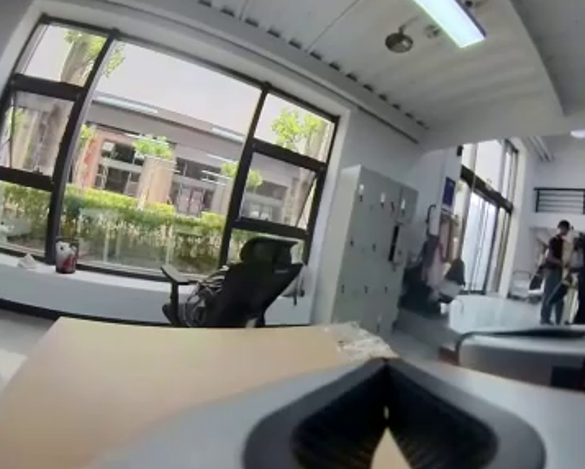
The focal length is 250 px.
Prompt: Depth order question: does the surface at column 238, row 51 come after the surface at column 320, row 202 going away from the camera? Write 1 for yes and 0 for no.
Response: 0

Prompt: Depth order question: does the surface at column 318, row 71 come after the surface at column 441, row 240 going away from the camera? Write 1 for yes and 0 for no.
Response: 0

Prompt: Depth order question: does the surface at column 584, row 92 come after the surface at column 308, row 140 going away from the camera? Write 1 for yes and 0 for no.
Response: 0

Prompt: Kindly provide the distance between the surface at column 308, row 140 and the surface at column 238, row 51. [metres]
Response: 1.18 meters

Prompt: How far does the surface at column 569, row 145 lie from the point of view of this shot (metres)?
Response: 2.98 meters

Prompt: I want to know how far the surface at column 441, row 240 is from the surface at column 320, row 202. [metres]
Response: 1.70 meters

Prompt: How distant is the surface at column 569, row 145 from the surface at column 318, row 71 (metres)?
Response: 5.79 meters

